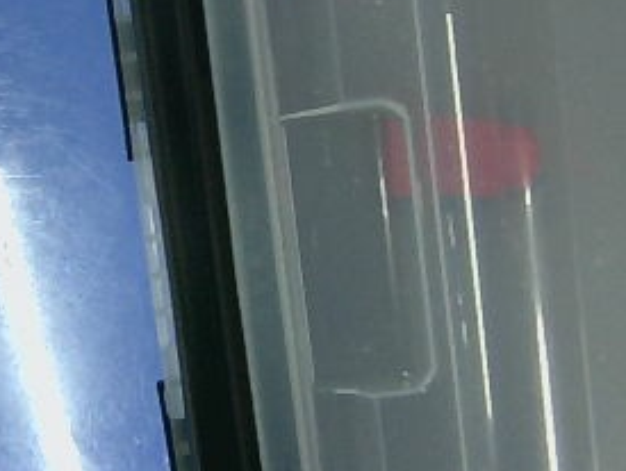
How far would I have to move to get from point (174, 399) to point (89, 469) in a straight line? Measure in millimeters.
Estimated: 194 millimeters.

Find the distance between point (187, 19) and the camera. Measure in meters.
Looks like 0.289 meters.

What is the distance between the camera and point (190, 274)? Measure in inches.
Depth: 11.9 inches.

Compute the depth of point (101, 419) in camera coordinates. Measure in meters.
Around 0.487 meters.

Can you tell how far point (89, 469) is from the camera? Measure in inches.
Around 19.4 inches.

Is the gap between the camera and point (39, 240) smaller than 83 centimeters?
yes

